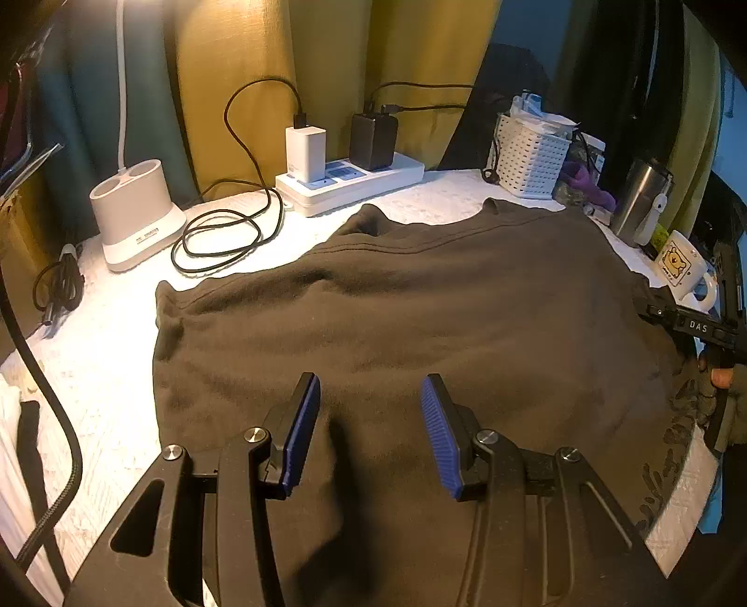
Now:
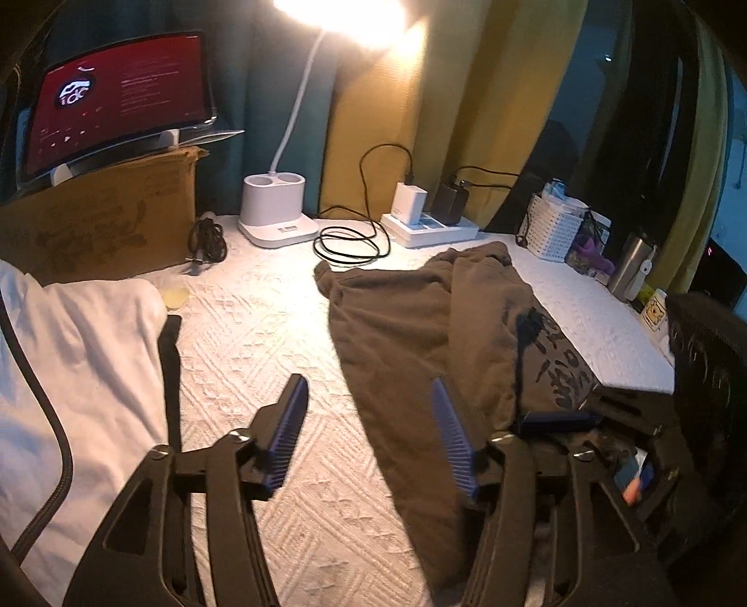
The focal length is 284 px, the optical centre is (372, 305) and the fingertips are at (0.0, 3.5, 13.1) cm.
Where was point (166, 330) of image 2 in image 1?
[24, 427]
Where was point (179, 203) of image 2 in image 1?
[15, 262]
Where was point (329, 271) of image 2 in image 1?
[167, 295]
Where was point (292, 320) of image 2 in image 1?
[132, 384]
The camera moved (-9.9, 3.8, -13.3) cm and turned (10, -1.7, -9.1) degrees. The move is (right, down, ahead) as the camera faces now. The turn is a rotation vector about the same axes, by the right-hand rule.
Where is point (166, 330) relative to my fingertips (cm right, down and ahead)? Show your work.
In image 1: (24, 427)
Lens distortion: too large to triangulate
Estimated depth ≈ 19.5 cm
Right of the camera ≈ -17.5 cm
Down from the camera ≈ 2.1 cm
From the fingertips = (right, down, depth) - fingertips = (-17.5, 2.1, 19.5) - (0.0, 3.5, 13.1) = (-17.5, -1.4, 6.4) cm
If I closed now, would that point be between the fingertips? no
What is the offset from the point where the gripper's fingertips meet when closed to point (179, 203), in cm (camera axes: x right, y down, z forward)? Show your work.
In image 1: (15, 262)
Lens distortion: too large to triangulate
Estimated depth ≈ 23.4 cm
Right of the camera ≈ -20.3 cm
Down from the camera ≈ -10.8 cm
From the fingertips = (right, down, depth) - fingertips = (-20.3, -10.8, 23.4) - (0.0, 3.5, 13.1) = (-20.3, -14.3, 10.3) cm
If I closed now, would that point be between the fingertips? no
